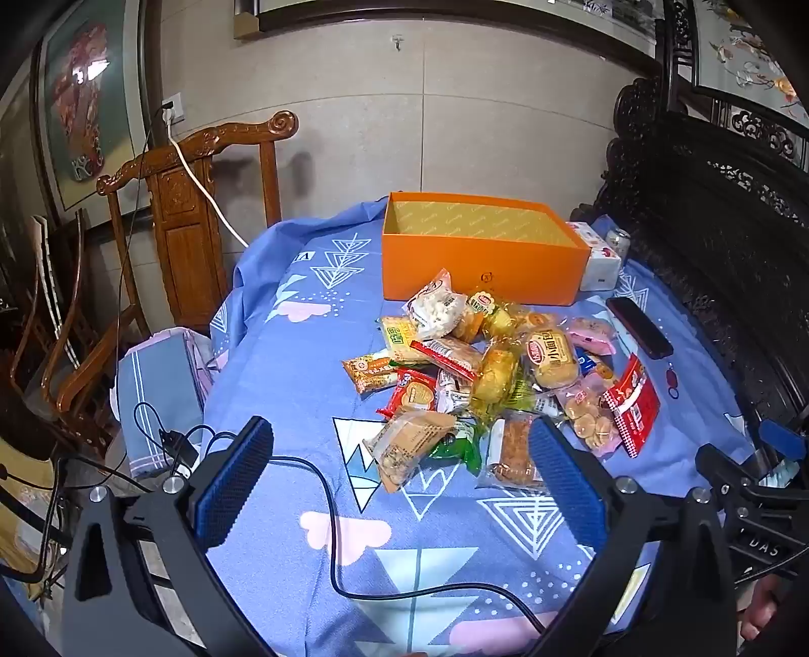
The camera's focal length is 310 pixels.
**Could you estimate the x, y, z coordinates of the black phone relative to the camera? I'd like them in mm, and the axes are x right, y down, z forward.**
(433, -46, 484)

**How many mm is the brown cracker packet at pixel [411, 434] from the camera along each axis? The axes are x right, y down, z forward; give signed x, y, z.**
(10, 92, 273)

